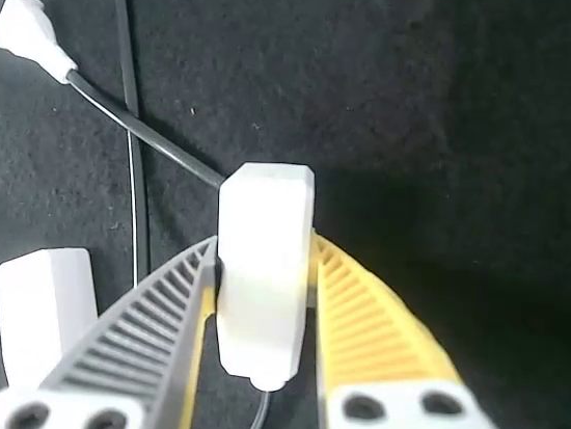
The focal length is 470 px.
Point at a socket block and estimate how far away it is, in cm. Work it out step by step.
Location: (265, 269)
Opposite edges: (221, 275), (307, 279)
Apparent span = sqrt((307 - 221)^2 + (279 - 275)^2) = 86 px
Physical span: about 2.1 cm
Distance = focal length * physical span / apparent span = 470 * 2.1 / 86 = 11.5 cm
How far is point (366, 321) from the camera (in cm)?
9.6
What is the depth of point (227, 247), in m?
0.12
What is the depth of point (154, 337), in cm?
9.2
